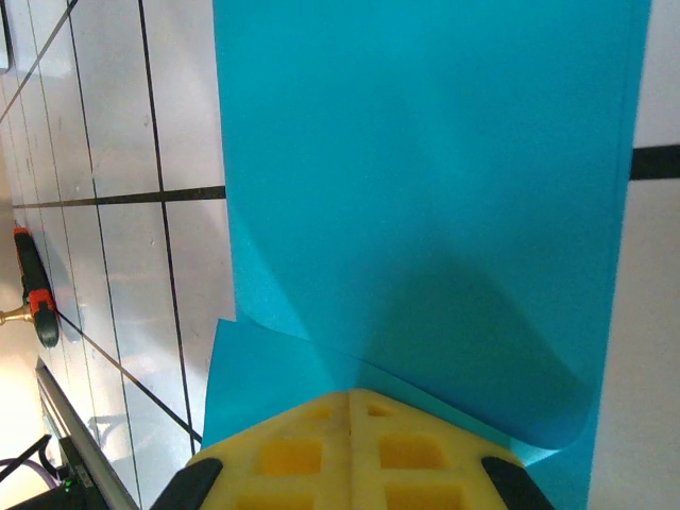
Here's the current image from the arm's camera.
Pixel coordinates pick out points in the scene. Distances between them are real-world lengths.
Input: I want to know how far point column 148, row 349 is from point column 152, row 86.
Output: Roughly 12cm in a straight line.
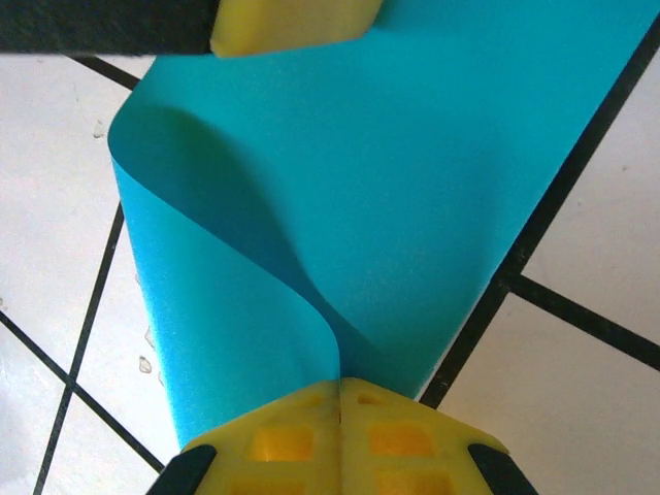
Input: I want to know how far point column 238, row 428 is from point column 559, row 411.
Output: Roughly 6cm in a straight line.
